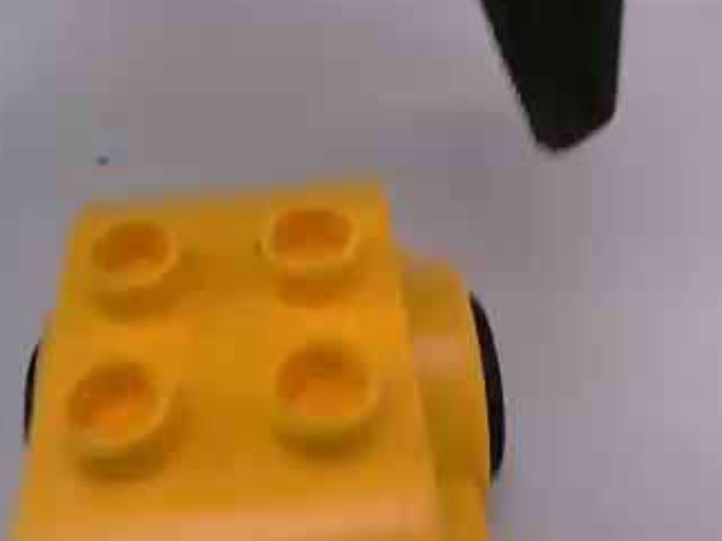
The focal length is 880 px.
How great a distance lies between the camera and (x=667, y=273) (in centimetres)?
16.2

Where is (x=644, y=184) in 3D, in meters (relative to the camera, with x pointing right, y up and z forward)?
(0.058, 0.018, 0.179)

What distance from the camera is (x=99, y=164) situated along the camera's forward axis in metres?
0.188

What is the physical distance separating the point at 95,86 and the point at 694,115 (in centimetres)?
13.9

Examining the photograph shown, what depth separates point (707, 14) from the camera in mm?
221

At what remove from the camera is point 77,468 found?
0.070m

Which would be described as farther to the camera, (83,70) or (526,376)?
(83,70)

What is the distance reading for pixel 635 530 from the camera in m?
0.128

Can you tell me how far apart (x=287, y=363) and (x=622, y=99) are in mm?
147

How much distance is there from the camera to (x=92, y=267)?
0.270ft

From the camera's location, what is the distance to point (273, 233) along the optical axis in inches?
3.37

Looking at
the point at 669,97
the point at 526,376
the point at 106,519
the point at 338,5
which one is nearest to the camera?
the point at 106,519

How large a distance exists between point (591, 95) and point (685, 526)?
6.7cm

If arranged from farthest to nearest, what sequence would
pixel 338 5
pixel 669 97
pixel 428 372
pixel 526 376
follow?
pixel 338 5 → pixel 669 97 → pixel 526 376 → pixel 428 372

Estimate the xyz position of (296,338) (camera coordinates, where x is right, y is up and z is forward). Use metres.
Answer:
(-0.006, -0.006, 0.079)

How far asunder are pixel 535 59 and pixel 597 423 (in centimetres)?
6.4

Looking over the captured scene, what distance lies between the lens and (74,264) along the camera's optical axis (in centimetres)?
8.4

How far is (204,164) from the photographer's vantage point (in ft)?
0.614

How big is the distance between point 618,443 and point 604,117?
60 mm

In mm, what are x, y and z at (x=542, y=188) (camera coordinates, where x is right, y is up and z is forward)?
(37, 17, 178)

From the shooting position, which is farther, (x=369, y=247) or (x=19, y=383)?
(x=19, y=383)

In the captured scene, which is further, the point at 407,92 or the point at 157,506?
the point at 407,92
